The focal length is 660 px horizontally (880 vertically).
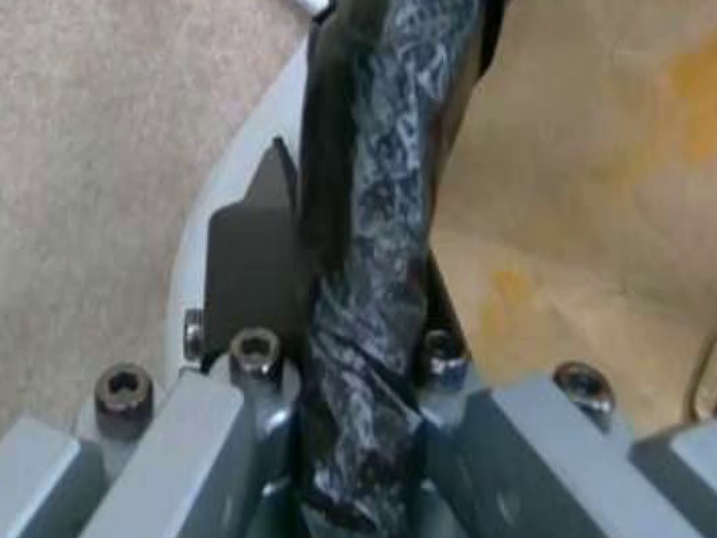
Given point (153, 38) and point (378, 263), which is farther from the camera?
point (153, 38)

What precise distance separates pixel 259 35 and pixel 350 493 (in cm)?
39.8

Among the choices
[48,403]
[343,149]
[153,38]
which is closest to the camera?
[343,149]

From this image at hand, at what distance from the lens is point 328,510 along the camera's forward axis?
3.60 inches

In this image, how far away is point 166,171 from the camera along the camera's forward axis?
40.5cm

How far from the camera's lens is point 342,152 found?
0.091 m

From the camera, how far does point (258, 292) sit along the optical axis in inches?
4.19

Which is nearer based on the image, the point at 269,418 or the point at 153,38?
the point at 269,418

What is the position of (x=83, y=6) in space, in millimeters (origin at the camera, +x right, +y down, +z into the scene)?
(-167, -120, 375)

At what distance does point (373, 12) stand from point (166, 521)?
5.5cm

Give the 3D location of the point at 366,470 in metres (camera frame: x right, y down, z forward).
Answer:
(0.001, 0.020, 0.092)

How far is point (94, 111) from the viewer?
377 mm

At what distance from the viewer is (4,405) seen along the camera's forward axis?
0.337 metres

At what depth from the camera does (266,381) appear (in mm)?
95

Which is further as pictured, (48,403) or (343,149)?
(48,403)

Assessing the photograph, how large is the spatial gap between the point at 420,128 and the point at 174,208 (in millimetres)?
341

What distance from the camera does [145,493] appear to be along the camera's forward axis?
0.070 m

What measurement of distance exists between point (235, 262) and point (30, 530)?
0.050 m

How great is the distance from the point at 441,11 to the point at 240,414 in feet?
0.154

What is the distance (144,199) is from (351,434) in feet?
1.095

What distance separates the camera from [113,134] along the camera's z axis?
1.260 feet

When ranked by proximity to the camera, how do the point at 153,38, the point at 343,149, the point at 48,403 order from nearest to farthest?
1. the point at 343,149
2. the point at 48,403
3. the point at 153,38

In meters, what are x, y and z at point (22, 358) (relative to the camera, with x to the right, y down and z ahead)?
(-0.185, 0.038, 0.344)
